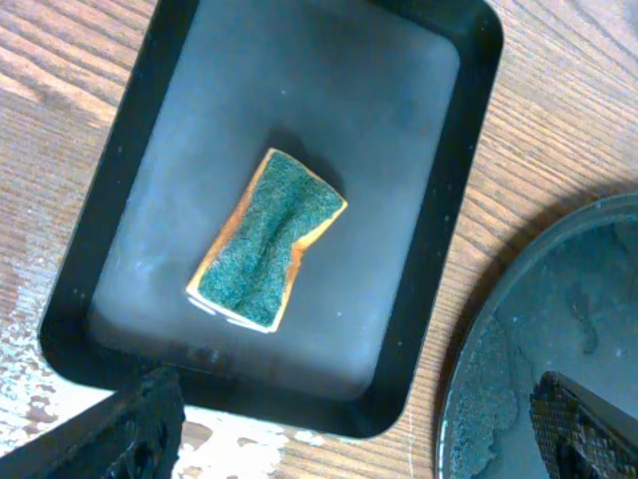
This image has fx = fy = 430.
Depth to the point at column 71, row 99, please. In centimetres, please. 24.8
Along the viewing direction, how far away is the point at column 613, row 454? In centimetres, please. 6.3
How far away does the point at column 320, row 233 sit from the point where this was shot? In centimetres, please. 27.3
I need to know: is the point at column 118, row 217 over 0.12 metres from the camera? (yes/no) Yes
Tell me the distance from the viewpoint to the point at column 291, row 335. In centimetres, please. 26.9
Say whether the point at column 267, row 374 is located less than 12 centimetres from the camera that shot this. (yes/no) No
